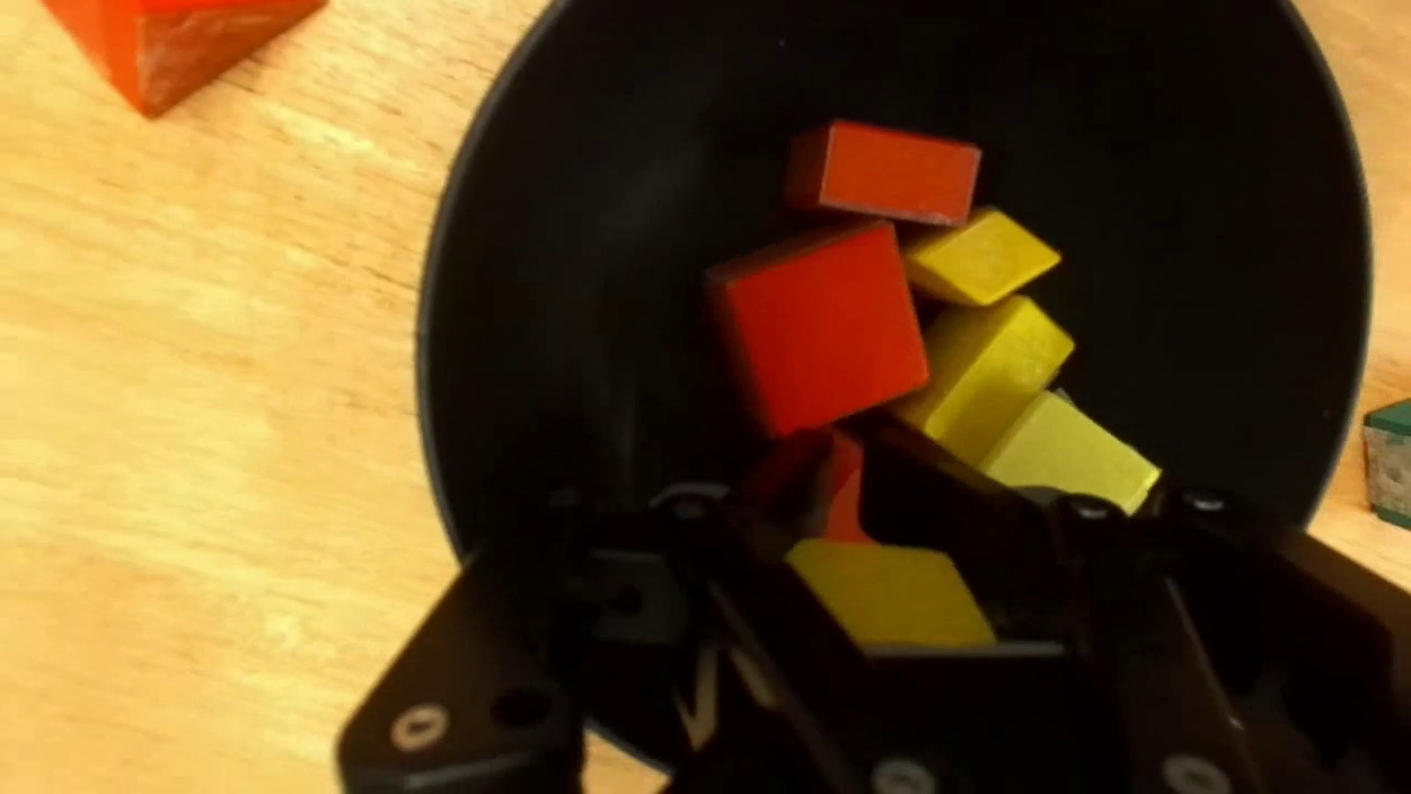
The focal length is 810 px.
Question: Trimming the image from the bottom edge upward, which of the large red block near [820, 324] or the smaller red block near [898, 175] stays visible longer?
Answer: the smaller red block

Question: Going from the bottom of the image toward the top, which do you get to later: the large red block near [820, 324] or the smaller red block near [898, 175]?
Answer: the smaller red block

